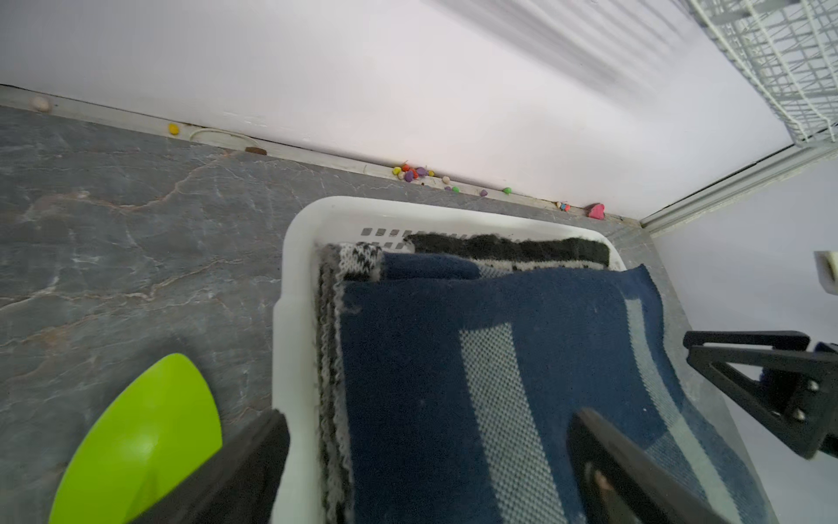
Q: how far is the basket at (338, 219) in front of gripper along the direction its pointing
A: 4.2 inches
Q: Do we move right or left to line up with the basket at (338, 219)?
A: Left
